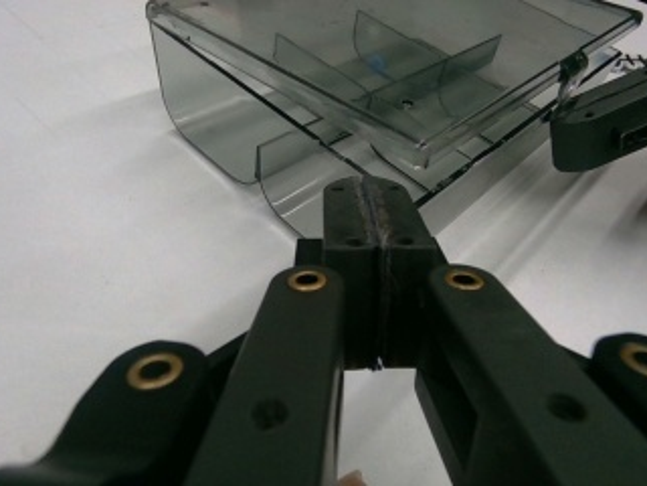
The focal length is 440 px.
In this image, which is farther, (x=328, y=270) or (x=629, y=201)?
(x=629, y=201)

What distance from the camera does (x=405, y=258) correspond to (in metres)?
0.082

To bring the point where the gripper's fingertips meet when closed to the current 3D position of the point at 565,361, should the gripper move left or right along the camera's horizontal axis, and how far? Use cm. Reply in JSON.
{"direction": "right", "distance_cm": 2.3}

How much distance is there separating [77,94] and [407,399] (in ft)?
0.608

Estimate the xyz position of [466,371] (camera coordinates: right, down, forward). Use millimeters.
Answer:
(20, 18, 62)

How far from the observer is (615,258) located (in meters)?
0.179

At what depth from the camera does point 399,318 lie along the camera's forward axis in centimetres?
8.4

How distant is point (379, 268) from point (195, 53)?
0.107 meters

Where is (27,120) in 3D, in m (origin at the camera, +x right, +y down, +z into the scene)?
(-0.119, -0.049, 0.179)

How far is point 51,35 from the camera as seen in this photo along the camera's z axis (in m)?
0.222

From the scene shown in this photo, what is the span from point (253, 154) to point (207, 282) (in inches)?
1.86

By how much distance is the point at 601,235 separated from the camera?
0.613 ft

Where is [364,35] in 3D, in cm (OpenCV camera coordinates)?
(2.4, -11.7, 24.7)

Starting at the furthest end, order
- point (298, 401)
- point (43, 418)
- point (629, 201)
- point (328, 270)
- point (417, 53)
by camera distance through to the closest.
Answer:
point (417, 53), point (629, 201), point (43, 418), point (328, 270), point (298, 401)

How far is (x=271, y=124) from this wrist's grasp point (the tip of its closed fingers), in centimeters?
5.1

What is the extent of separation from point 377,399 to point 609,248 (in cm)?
12.9

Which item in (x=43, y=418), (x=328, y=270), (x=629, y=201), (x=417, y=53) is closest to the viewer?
(x=328, y=270)

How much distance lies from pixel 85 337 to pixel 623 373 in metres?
0.127

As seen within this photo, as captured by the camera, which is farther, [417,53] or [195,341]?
[417,53]

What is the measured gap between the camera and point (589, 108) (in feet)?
0.507

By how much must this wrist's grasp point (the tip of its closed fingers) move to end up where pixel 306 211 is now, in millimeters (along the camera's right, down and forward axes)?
(-15, -7, 58)

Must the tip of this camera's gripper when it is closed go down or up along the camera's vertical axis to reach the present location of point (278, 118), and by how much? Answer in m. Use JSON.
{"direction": "up", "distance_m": 0.033}

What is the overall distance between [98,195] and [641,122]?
7.64 inches

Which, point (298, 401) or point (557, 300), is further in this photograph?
point (557, 300)

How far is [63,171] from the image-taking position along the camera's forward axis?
0.165m

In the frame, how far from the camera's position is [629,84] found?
0.154 meters

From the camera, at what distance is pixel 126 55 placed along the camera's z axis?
22.0 cm
